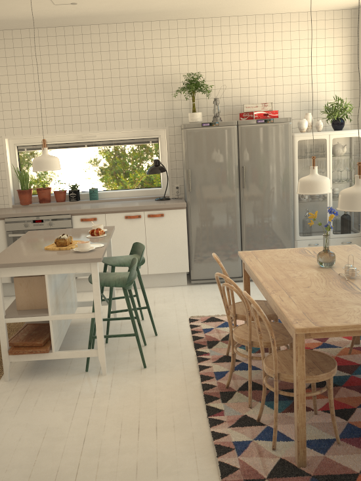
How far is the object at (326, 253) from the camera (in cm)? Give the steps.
Edges: (316, 211), (330, 267)
Actual span ≈ 36.9 cm
Span in pixels = √((330 - 316)² + (267 - 211)²) = 58 px
Focal length ≈ 580 px
Depth = focal length · actual span / span in pixels = 580 · 36.9 / 58 = 369.0 cm
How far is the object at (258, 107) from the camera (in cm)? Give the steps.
Edges: (243, 108), (272, 106)
Actual span ≈ 31.3 cm
Span in pixels = √((272 - 243)² + (108 - 106)²) = 29 px
Depth = focal length · actual span / span in pixels = 580 · 31.3 / 29 = 626.0 cm
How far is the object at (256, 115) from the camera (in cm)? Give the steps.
Edges: (239, 116), (278, 114)
Actual span ≈ 42.2 cm
Span in pixels = √((278 - 239)² + (116 - 114)²) = 39 px
Depth = focal length · actual span / span in pixels = 580 · 42.2 / 39 = 627.6 cm
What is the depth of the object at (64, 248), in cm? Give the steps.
Edges: (44, 249), (88, 242)
Actual span ≈ 33.7 cm
Span in pixels = √((88 - 44)² + (249 - 242)²) = 45 px
Depth = focal length · actual span / span in pixels = 580 · 33.7 / 45 = 434.4 cm
